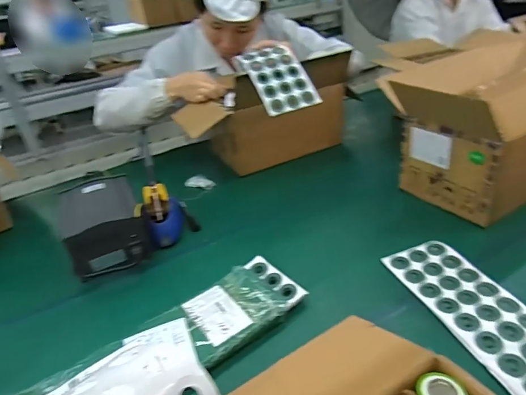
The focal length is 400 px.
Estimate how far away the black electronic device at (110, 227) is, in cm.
72.2
